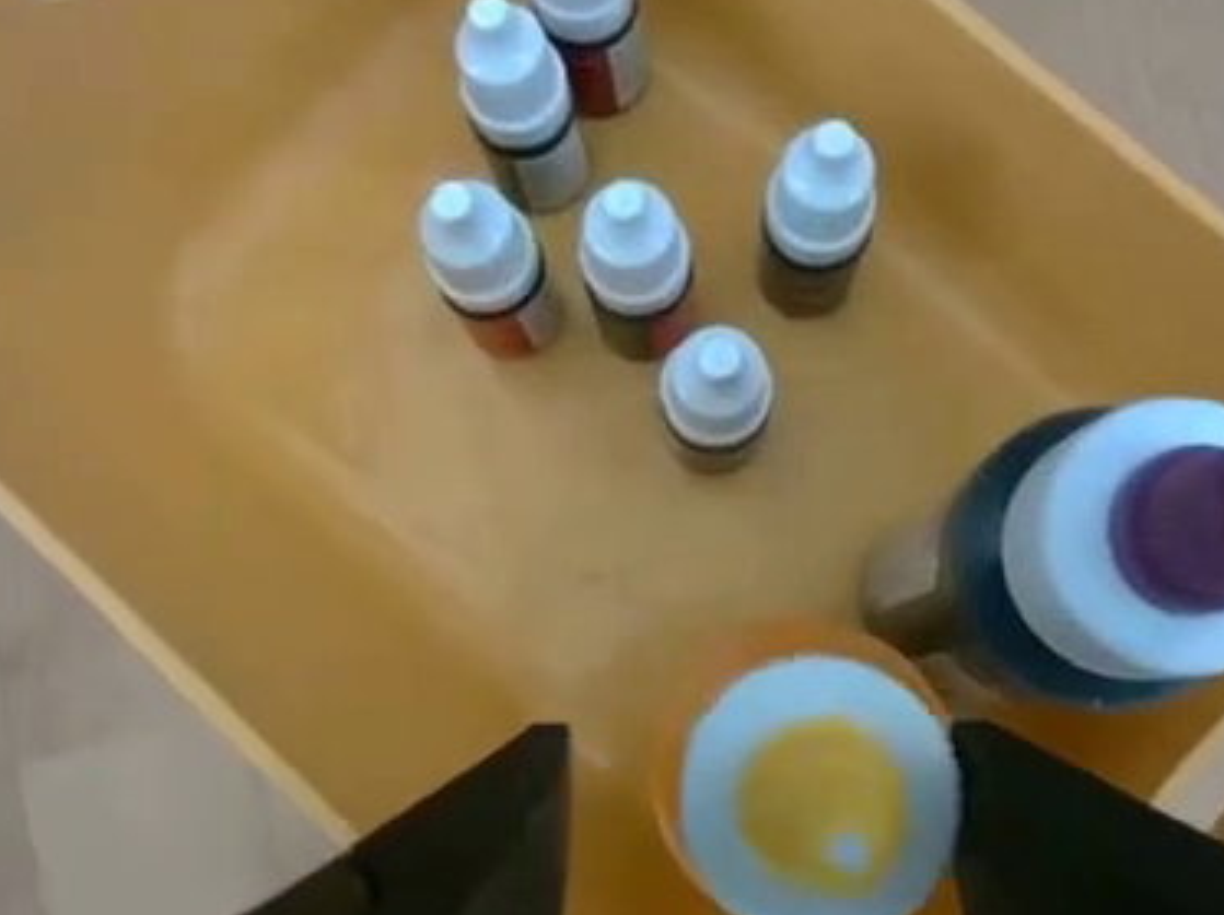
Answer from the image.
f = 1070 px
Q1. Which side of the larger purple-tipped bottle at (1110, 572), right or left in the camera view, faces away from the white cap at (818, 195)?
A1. right

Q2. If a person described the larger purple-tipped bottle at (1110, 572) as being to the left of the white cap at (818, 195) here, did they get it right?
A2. no

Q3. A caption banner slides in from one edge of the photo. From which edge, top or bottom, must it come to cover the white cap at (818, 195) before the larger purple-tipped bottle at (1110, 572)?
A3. top

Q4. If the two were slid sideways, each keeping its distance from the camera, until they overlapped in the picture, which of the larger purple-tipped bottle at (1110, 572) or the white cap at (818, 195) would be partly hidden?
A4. the white cap

